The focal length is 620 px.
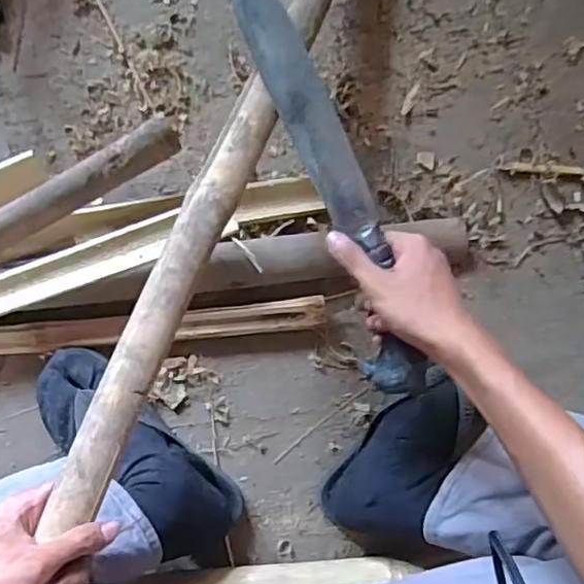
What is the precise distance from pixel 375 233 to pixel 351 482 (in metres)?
0.244

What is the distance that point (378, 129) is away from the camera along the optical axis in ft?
2.154

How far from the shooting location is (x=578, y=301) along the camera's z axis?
0.677 meters

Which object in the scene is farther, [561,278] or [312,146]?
[561,278]

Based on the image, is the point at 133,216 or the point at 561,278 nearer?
the point at 133,216

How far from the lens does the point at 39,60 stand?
629mm

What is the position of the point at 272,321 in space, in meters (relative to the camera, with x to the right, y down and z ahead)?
(-0.023, 0.036, 0.630)

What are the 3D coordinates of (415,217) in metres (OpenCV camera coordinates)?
(0.118, -0.065, 0.653)

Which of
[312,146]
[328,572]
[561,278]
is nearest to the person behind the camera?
[312,146]

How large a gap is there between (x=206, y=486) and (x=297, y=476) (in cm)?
11.5

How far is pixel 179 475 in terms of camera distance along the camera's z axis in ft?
1.754

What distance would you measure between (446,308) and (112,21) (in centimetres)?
43.5

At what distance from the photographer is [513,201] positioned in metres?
0.674

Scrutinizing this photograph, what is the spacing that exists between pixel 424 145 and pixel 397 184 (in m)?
0.046

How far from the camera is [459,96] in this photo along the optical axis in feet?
2.194

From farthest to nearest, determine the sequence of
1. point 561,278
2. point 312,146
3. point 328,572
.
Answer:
point 561,278, point 328,572, point 312,146

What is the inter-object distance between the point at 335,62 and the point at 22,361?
426 mm

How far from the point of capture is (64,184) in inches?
22.71

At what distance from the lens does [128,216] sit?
0.610 metres

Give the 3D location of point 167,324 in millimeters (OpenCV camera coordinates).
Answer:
(-90, 26, 432)

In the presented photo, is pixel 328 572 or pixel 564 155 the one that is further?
pixel 564 155

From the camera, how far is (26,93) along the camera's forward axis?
0.625 metres

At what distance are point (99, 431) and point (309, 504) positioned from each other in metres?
0.313
